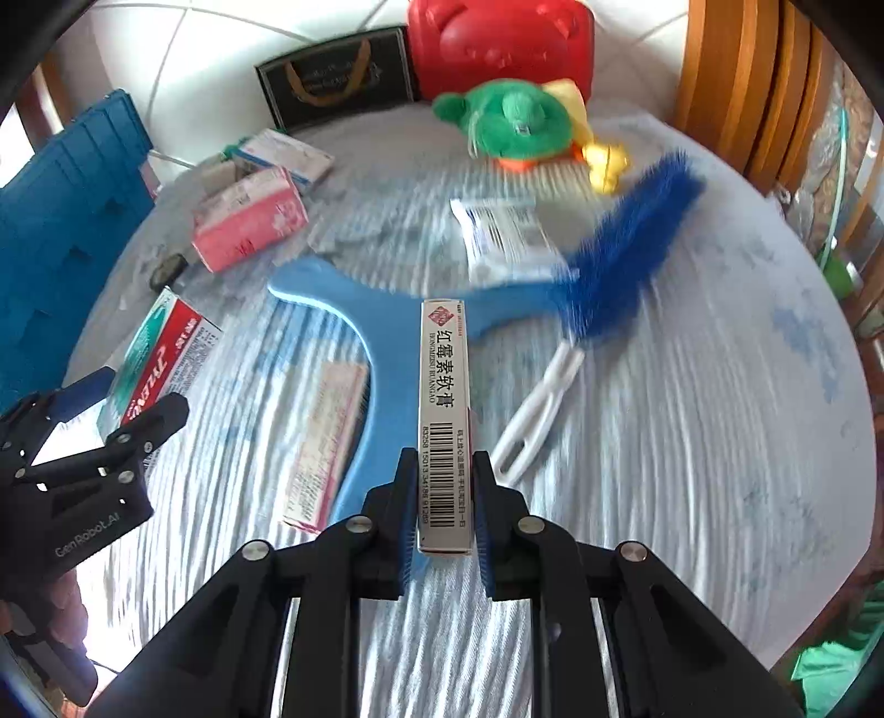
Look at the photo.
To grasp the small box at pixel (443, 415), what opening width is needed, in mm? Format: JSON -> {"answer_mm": 17}
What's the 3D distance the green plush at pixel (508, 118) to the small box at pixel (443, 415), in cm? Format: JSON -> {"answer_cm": 27.9}
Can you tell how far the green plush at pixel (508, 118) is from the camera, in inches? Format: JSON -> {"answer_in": 9.4}
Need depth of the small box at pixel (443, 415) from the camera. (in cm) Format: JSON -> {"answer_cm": 11.6}
